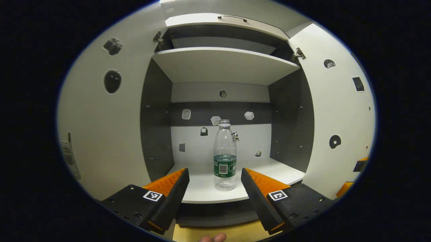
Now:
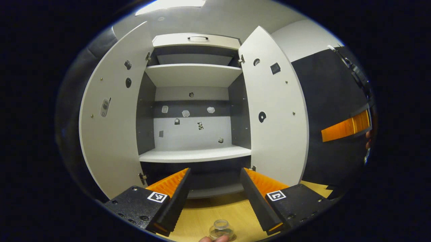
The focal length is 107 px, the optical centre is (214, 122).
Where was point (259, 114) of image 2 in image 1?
[332, 138]
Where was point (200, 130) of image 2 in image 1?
[234, 142]
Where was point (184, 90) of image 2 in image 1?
[213, 87]
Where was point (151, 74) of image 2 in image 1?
[163, 64]
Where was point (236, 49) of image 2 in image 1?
[285, 40]
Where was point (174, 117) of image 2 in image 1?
[200, 126]
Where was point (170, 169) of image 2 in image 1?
hidden
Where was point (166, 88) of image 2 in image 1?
[187, 84]
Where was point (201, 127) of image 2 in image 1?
[237, 138]
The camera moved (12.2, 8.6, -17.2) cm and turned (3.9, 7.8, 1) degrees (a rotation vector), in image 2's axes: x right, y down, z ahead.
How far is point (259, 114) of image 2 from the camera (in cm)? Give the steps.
Same point in image 1: (332, 138)
Lens distortion: too large to triangulate
Estimated depth ≈ 36.3 cm
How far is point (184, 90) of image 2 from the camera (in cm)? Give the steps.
Same point in image 1: (213, 87)
Lens distortion: too large to triangulate
Estimated depth ≈ 65.3 cm
